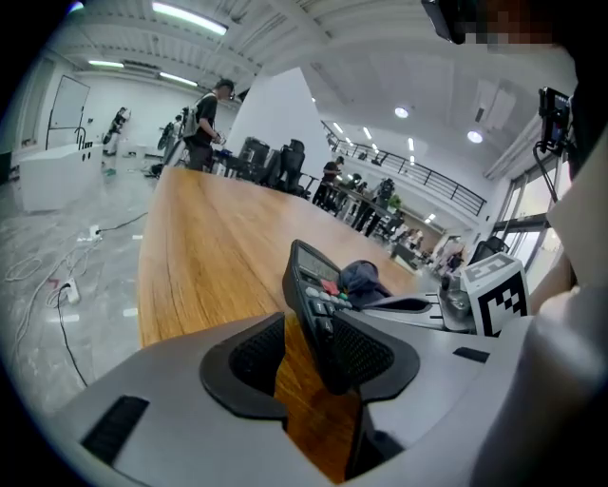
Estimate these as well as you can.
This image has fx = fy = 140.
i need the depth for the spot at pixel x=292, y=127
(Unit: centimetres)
323.4 centimetres.

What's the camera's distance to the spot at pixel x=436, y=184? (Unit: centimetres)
419.2 centimetres.

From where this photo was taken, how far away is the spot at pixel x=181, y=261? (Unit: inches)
5.6 inches.

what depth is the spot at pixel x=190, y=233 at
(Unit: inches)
7.5 inches.

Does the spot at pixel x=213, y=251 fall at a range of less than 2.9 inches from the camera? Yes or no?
No.

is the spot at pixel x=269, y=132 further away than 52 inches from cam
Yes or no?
Yes.

